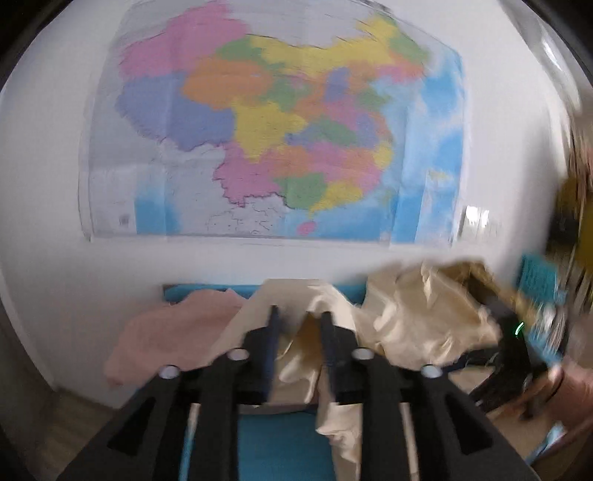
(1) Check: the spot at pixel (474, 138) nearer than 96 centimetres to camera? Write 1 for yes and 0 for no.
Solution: 1
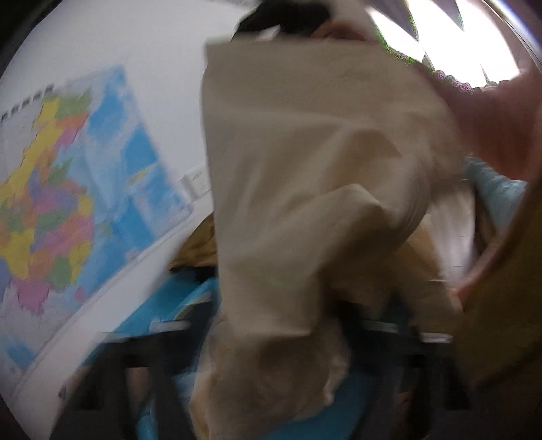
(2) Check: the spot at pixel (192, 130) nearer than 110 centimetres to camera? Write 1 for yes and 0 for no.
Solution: 1
